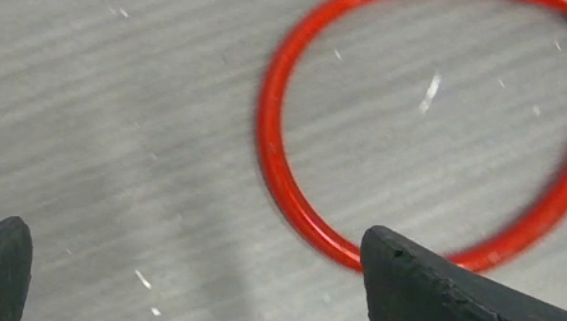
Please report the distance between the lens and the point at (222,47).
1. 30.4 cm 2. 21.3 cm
1
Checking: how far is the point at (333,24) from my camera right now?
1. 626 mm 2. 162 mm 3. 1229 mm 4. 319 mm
4
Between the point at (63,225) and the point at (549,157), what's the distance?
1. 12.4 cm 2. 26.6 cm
2
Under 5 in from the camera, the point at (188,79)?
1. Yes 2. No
2
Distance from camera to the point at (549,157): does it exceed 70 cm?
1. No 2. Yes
1
